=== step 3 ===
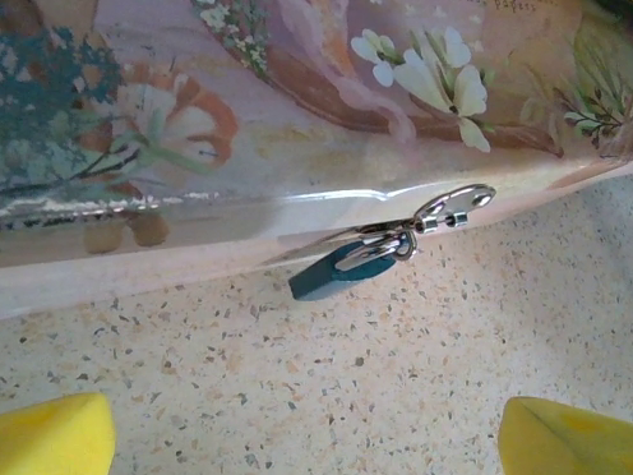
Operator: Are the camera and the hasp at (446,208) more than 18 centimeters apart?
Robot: no
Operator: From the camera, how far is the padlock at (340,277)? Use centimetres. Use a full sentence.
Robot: Measured from the camera, the padlock at (340,277) is 13.5 centimeters away.
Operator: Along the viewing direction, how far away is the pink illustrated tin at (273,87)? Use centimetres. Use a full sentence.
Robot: The camera is separated from the pink illustrated tin at (273,87) by 8.5 centimeters.
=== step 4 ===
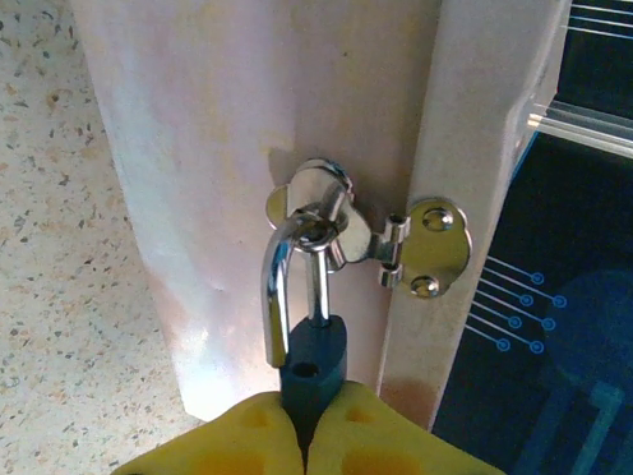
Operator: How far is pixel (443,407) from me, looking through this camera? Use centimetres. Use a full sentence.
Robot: The image puts pixel (443,407) at a depth of 69.8 centimeters.
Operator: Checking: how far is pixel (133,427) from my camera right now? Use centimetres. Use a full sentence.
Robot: Seen from the camera, pixel (133,427) lies at a depth of 22.9 centimeters.
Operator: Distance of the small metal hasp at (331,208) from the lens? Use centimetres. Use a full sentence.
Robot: The small metal hasp at (331,208) has a depth from the camera of 9.0 centimeters.
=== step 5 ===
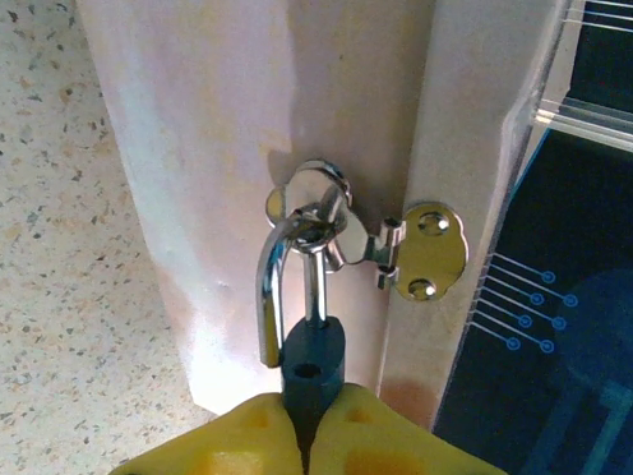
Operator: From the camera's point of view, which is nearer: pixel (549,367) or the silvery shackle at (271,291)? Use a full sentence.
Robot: Of pixel (549,367) and the silvery shackle at (271,291), the one in front from the camera's view is the silvery shackle at (271,291).
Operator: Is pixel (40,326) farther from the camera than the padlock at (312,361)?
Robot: yes
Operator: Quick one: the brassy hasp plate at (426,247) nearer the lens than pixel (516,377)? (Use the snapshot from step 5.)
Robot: yes
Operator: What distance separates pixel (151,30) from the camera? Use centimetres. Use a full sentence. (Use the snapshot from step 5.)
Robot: Along the camera's viewing axis, pixel (151,30) is 11.0 centimeters out.
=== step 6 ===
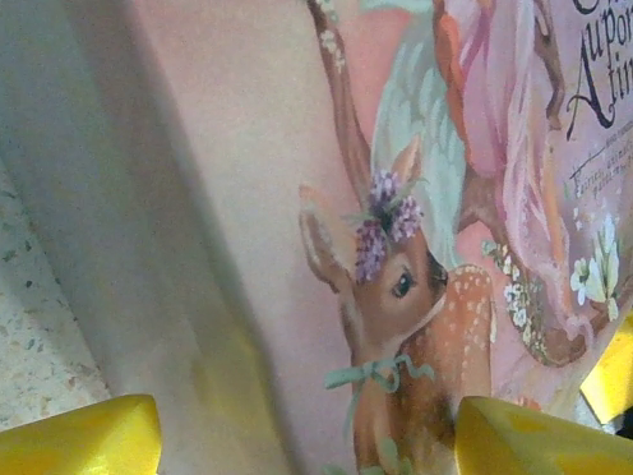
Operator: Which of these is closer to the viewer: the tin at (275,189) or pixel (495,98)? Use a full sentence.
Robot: In this photo, of the tin at (275,189) and pixel (495,98), the one closer to the camera is the tin at (275,189).
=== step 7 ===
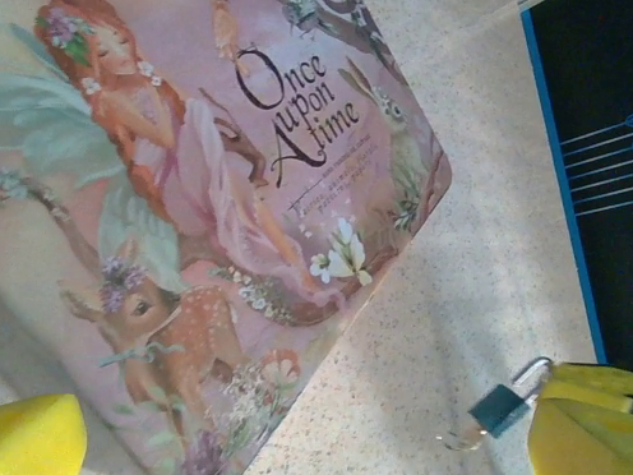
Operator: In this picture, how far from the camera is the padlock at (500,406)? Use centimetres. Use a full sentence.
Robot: The range from the camera to the padlock at (500,406) is 26.0 centimeters.
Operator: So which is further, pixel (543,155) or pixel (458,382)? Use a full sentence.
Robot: Checking pixel (543,155) against pixel (458,382), the farther from the camera turns out to be pixel (543,155).
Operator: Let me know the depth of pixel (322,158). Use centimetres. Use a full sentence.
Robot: The depth of pixel (322,158) is 23.0 centimeters.
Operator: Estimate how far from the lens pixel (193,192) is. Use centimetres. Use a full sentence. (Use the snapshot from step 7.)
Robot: The depth of pixel (193,192) is 17.6 centimeters.
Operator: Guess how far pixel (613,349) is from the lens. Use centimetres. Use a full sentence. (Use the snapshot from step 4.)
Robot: In camera coordinates, pixel (613,349) has a depth of 66.7 centimeters.
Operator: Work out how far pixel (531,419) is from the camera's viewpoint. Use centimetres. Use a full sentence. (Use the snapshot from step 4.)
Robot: The camera is separated from pixel (531,419) by 66.1 centimeters.
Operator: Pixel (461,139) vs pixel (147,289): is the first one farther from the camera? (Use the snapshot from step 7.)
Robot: yes
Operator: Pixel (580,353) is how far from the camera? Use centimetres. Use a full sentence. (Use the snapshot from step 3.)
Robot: Pixel (580,353) has a depth from the camera of 24.1 centimeters.
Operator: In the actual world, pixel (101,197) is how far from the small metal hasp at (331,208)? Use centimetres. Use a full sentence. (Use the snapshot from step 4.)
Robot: A string stretched from pixel (101,197) to the small metal hasp at (331,208) would measure 10.5 centimeters.
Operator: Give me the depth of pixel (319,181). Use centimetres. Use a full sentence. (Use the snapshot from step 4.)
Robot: From where the picture was taken, pixel (319,181) is about 9.4 centimeters away.
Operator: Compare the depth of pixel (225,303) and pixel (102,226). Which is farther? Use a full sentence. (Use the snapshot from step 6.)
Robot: Ranking pixel (225,303) and pixel (102,226) by depth, the farther comes out as pixel (102,226).
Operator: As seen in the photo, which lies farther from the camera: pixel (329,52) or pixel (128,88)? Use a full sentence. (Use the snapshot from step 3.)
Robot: Between pixel (128,88) and pixel (329,52), the one that lies farther from the camera is pixel (329,52).
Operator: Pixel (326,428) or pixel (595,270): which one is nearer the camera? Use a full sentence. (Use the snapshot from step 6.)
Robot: Of the two, pixel (326,428) and pixel (595,270), the one nearest the camera is pixel (326,428).
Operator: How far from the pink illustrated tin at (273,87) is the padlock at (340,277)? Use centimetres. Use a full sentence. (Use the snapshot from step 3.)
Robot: Measured point to point, the padlock at (340,277) and the pink illustrated tin at (273,87) are 6.3 centimeters apart.
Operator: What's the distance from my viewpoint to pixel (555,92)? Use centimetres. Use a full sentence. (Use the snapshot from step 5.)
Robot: The estimated depth of pixel (555,92) from the camera is 68.7 centimeters.
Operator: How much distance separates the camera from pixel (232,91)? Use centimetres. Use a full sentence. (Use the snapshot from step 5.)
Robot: The camera is separated from pixel (232,91) by 10.5 centimeters.
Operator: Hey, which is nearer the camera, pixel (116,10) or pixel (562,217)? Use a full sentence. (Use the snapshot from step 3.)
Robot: Between pixel (116,10) and pixel (562,217), the one more in the foreground is pixel (116,10).
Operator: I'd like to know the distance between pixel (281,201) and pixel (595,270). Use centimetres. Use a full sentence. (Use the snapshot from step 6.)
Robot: The 3D distance between pixel (281,201) and pixel (595,270) comes to 11.6 centimeters.
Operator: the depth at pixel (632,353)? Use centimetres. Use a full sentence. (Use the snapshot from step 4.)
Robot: Along the camera's viewing axis, pixel (632,353) is 65.9 centimeters out.
